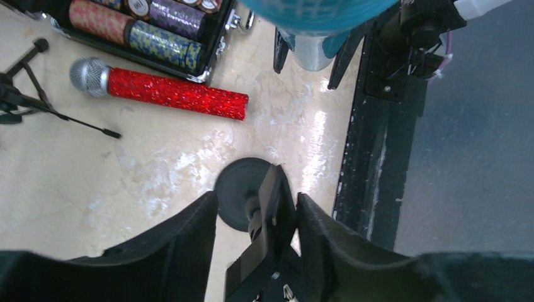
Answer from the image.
end effector to the red microphone axial: 223 millimeters
lateral correction for the red microphone: left
